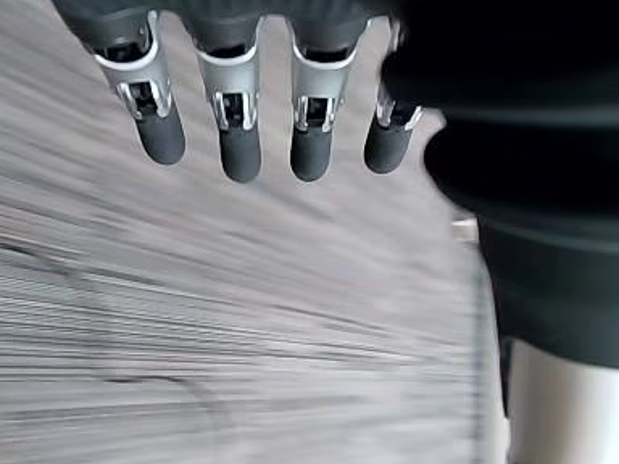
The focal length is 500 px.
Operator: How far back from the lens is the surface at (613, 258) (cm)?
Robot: Approximately 8.0 centimetres
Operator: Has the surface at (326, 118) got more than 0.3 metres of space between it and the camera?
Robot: No
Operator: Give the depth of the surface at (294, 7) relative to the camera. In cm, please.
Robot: Approximately 9.5 centimetres
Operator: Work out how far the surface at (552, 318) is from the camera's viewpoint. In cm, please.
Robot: Approximately 9.6 centimetres
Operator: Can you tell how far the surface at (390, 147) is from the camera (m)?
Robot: Approximately 0.178 metres
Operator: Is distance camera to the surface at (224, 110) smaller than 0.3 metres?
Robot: Yes
